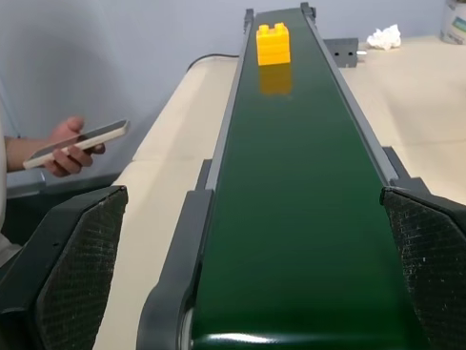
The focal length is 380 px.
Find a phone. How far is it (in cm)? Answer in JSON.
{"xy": [85, 141], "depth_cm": 60.2}
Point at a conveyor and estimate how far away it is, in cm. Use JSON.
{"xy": [310, 184], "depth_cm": 17.6}
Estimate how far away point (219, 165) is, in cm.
20.1
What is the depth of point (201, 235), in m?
0.144
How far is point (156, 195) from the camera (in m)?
0.328
